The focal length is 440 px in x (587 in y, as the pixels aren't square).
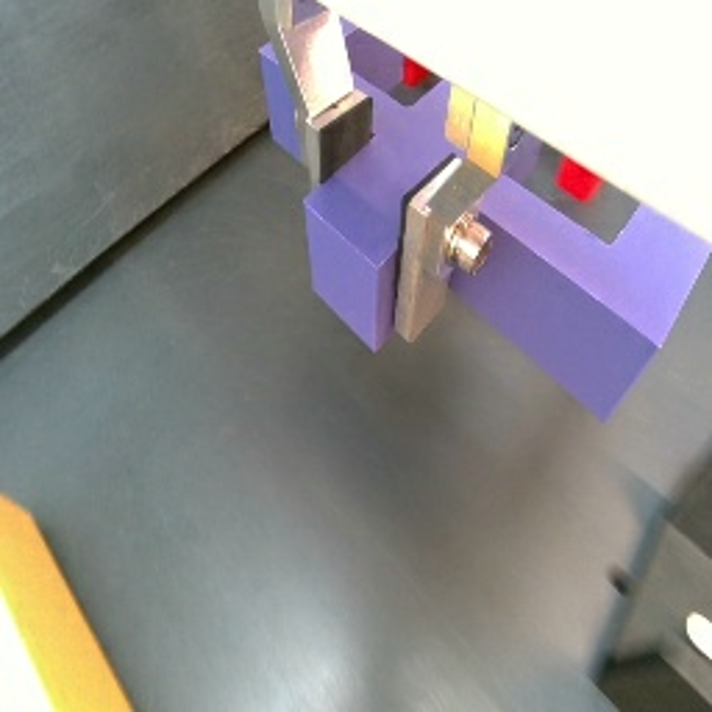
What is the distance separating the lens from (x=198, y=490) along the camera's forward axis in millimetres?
193

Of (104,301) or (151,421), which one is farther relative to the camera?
(104,301)

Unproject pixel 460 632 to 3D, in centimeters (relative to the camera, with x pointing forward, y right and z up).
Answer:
(16.6, 4.3, -7.9)

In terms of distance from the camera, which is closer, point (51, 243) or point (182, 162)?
point (51, 243)

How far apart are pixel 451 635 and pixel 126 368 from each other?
180 millimetres

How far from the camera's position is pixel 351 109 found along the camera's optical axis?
0.450 ft

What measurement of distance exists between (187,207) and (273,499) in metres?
0.16

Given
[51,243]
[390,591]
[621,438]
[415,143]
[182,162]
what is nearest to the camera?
[415,143]

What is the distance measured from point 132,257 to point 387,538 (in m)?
0.19

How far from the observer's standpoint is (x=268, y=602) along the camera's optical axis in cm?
17.3

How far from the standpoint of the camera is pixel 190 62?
0.26 metres

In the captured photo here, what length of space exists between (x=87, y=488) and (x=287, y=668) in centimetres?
11.0

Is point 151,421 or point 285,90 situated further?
point 151,421

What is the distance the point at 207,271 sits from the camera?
247mm

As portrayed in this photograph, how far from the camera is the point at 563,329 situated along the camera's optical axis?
130 millimetres

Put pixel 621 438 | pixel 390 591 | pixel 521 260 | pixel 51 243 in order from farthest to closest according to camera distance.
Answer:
pixel 51 243 > pixel 621 438 > pixel 390 591 > pixel 521 260

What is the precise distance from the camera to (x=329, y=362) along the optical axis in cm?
21.8

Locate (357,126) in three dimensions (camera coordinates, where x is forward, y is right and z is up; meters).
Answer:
(0.142, 0.003, 0.057)

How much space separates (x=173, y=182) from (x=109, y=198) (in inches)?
1.43

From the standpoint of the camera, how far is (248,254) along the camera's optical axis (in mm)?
251

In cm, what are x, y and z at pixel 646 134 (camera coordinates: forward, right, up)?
(6.0, 4.2, 2.4)

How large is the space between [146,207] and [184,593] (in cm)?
16.7

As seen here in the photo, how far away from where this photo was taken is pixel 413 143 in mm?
151
